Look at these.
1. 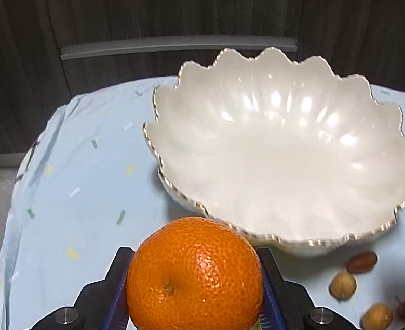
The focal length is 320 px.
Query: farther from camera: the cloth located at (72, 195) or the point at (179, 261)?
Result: cloth located at (72, 195)
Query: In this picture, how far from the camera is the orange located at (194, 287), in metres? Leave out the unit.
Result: 0.085
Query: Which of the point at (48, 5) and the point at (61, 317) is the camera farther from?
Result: point at (48, 5)
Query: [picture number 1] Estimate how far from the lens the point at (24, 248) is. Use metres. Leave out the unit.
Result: 0.261
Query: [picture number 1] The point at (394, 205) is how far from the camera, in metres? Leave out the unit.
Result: 0.248
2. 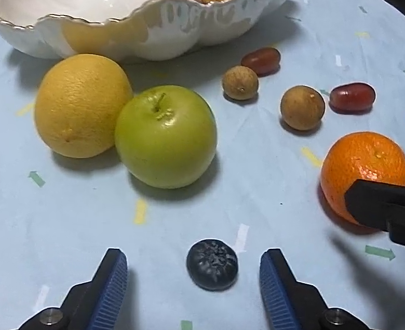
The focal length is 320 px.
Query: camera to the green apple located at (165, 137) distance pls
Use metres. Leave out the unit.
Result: 0.131
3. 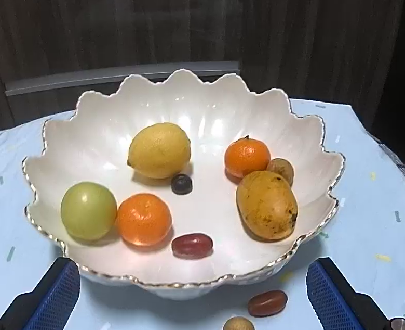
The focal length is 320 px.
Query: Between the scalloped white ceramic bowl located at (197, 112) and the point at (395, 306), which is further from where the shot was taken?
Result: scalloped white ceramic bowl located at (197, 112)
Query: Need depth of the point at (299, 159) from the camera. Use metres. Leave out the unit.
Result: 0.310
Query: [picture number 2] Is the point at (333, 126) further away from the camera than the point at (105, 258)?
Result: yes
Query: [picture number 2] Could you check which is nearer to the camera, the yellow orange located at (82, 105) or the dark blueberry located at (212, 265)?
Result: dark blueberry
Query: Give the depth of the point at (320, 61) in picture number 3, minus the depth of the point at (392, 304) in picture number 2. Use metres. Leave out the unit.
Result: 0.615
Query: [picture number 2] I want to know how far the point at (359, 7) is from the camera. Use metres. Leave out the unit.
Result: 0.288
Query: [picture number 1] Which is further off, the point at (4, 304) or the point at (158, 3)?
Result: point at (158, 3)
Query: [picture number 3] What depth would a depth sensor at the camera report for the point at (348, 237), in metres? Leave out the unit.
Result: 0.274
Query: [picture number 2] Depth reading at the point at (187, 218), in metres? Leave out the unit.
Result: 0.147
